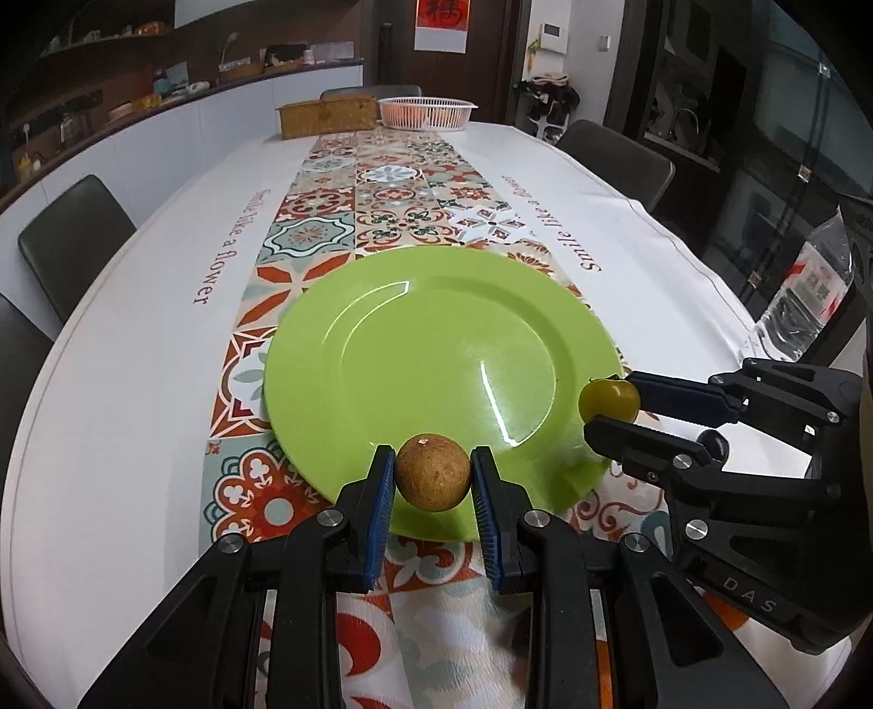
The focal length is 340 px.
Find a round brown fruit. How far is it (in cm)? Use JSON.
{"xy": [432, 472], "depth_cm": 10.4}
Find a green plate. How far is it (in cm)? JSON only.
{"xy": [437, 349], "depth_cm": 21.2}
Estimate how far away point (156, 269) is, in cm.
27.9
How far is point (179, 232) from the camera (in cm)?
33.6
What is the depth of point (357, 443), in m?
0.16
